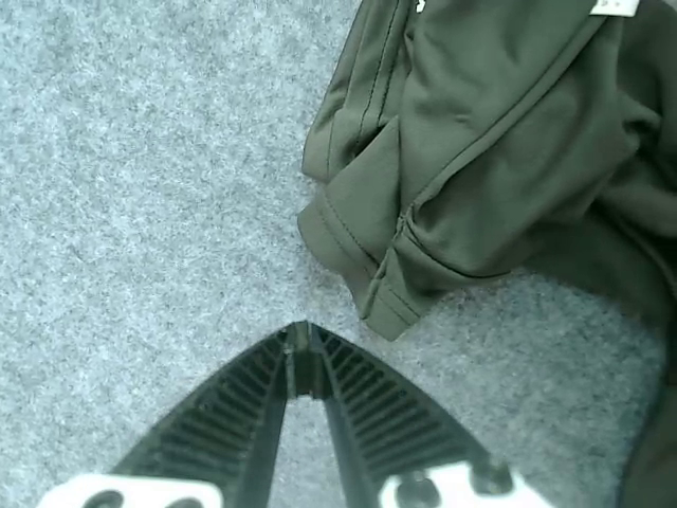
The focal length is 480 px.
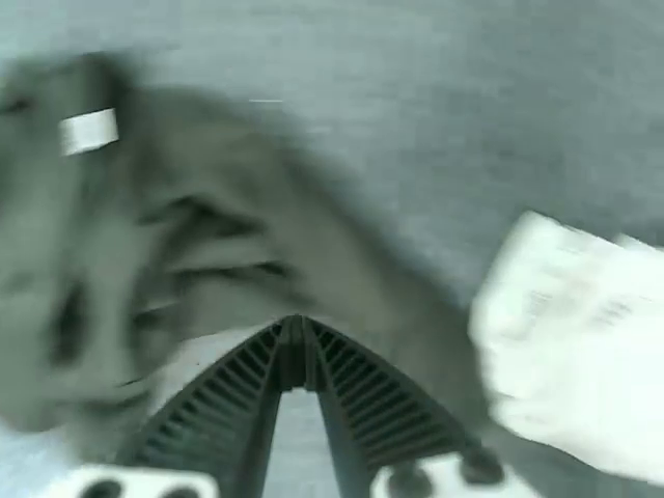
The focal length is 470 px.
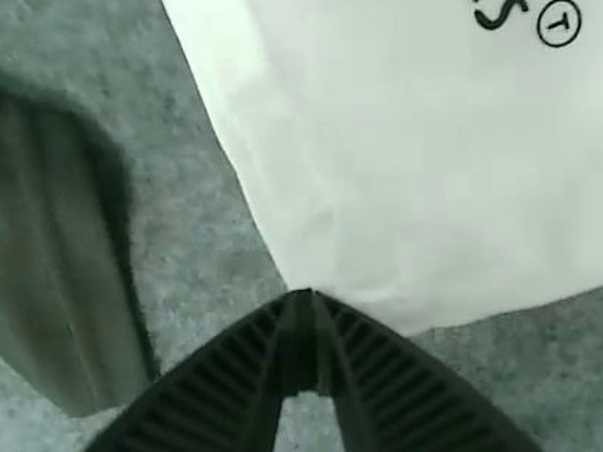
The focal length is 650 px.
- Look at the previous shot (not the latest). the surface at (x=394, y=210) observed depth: 23.4 centimeters
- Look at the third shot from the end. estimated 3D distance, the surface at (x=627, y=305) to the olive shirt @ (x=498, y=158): 9.9 centimeters
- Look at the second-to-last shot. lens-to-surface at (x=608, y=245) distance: 20.8 centimeters
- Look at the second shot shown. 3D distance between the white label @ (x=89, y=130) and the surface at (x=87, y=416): 13.5 centimeters
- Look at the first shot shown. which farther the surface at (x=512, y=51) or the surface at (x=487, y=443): the surface at (x=487, y=443)
